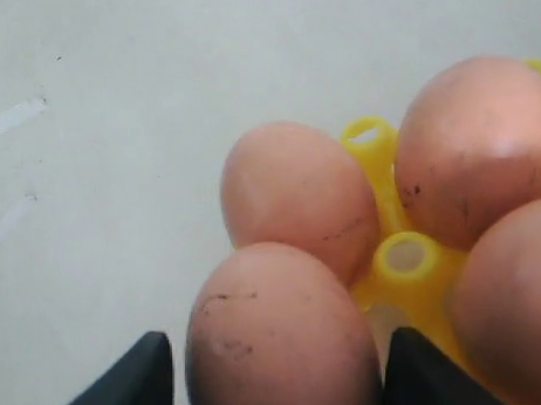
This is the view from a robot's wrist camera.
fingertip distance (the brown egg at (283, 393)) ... 18 millimeters
